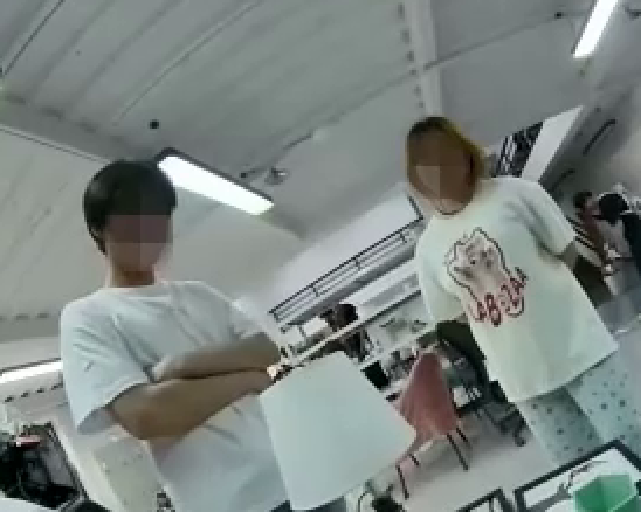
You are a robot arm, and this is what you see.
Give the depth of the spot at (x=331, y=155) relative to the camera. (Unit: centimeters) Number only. 334.1
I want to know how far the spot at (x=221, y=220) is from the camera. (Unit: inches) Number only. 136.4
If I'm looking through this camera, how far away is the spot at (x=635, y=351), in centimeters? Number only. 203.1
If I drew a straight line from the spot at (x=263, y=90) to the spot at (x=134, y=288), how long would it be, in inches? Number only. 79.0
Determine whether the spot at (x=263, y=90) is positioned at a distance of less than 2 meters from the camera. No
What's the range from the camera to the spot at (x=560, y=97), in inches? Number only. 139.3
